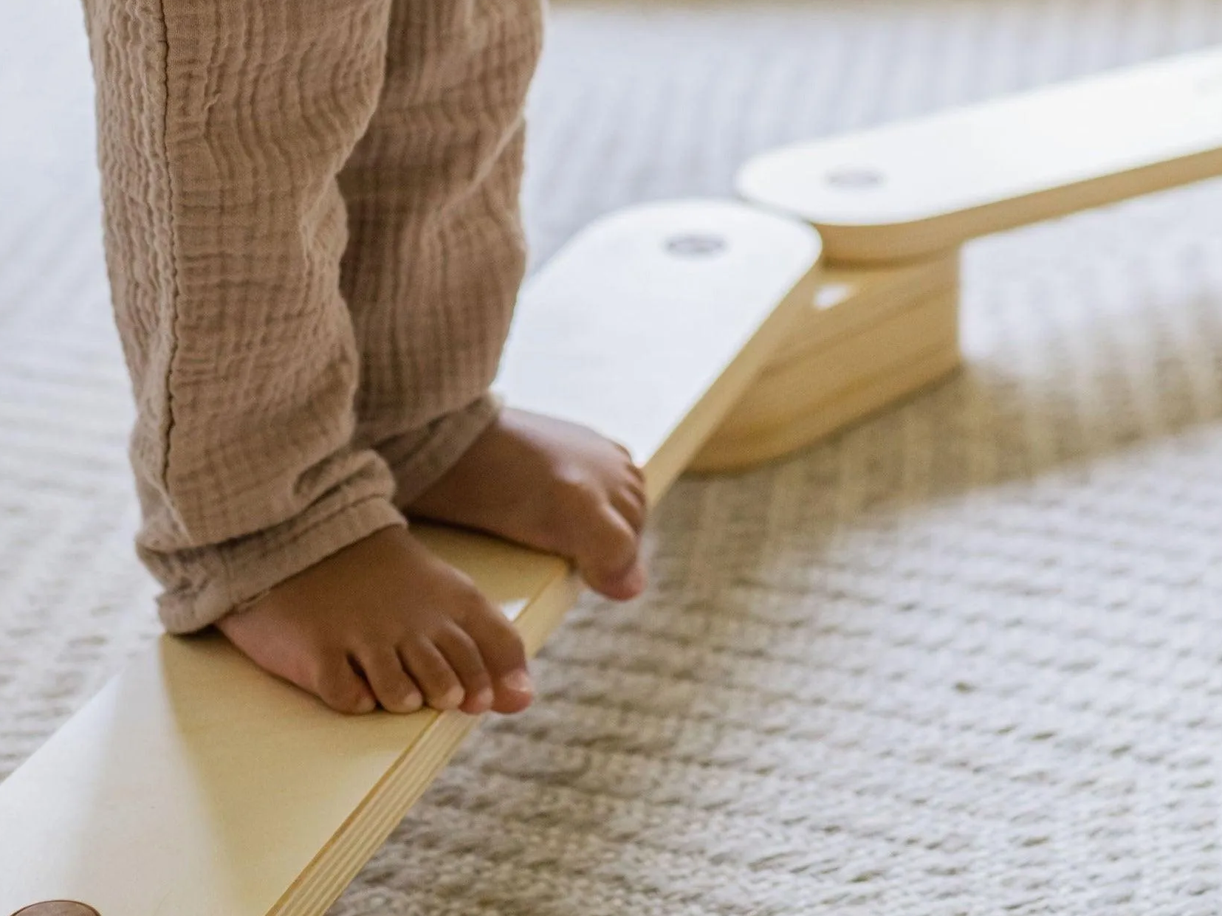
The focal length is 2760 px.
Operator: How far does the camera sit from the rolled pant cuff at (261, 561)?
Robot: The camera is 97.5 cm from the rolled pant cuff at (261, 561).
